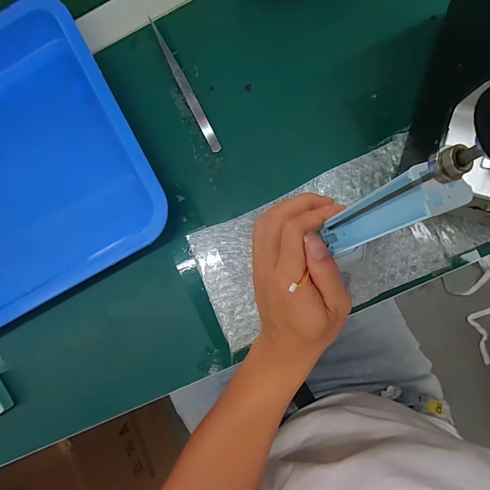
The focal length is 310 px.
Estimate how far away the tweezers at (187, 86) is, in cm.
30.8
